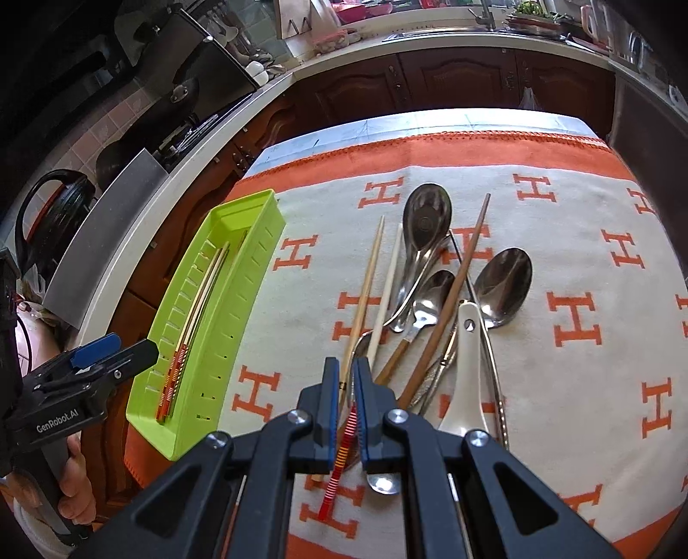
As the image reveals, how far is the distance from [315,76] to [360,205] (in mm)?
729

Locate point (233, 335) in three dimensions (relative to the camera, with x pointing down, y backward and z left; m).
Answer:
(0.038, -0.236, 0.107)

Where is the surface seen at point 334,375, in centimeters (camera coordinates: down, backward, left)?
(3.3, -10.6, 0.4)

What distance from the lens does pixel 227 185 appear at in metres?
0.525

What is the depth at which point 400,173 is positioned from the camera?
0.284 metres

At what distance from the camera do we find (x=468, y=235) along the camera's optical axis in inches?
8.35

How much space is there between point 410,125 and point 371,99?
1.631 ft

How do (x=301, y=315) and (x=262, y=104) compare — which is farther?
(x=262, y=104)

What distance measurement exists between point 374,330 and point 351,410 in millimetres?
63

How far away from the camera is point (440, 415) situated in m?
0.153

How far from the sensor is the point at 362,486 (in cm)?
14.4

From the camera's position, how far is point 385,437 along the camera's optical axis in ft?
0.245

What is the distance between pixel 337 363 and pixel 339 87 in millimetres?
908

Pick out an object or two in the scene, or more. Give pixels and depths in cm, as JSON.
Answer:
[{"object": "tray", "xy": [245, 280], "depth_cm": 25.0}, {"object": "white ceramic spoon", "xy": [467, 370], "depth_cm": 14.4}, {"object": "cloth", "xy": [559, 237], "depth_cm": 17.6}]

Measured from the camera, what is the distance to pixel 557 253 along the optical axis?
0.560 feet

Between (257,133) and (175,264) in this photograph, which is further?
(257,133)

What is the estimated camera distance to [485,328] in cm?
16.3

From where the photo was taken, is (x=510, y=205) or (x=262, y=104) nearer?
(x=510, y=205)
